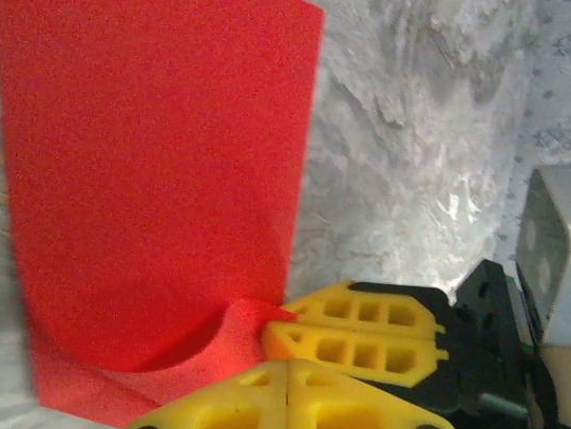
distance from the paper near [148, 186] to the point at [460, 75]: 26.0 cm.
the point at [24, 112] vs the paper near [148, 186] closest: The point at [24, 112].
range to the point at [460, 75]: 29.5 cm.
